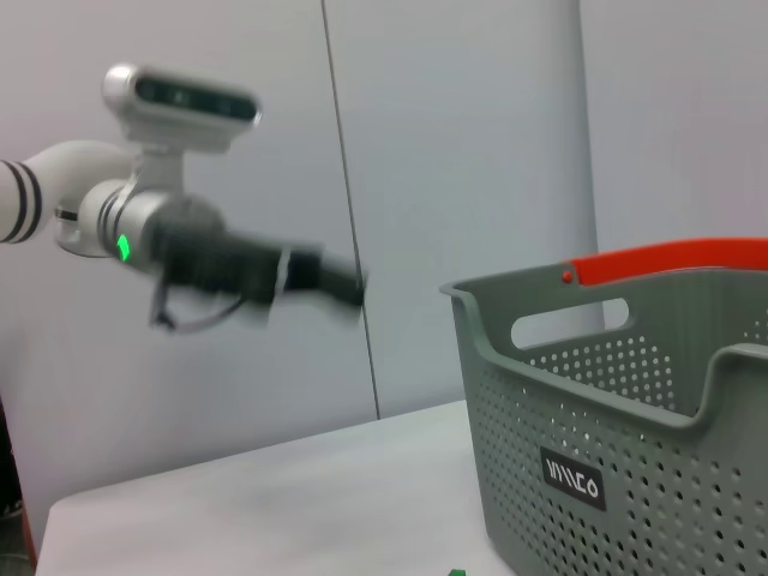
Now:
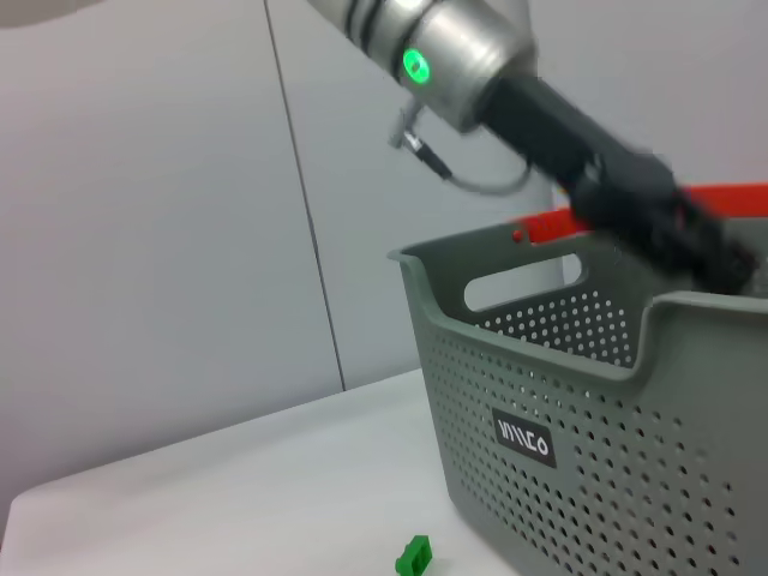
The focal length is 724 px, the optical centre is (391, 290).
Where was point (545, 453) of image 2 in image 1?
[595, 495]
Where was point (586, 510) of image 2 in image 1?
[634, 555]
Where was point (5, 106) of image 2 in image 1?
[75, 124]
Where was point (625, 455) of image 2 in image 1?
[680, 502]
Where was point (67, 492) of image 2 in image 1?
[106, 502]
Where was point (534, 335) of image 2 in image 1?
[578, 376]
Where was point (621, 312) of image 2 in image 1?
[666, 359]
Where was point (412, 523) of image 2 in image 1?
[447, 558]
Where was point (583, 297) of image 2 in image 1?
[629, 341]
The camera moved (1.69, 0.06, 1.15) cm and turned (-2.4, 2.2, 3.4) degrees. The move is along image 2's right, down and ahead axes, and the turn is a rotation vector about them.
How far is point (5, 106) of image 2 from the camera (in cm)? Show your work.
Match in image 1: (75, 124)
Lens distortion: small
Corrected for the turn = (75, 124) rotated by (2.4, -2.2, -3.4) degrees = (27, 109)
Disparity in x = 27 - 5 = 22 px
Pixels from centre = 27 - 391 = -364 px
Depth = (focal length × move right - pixels from centre × move ahead) / disparity = (724 × 1.69 - (-364) × 1.15) / 22 = (1223.56 - (-418.6)) / 22 = 1642.16 / 22 = 74.6 cm
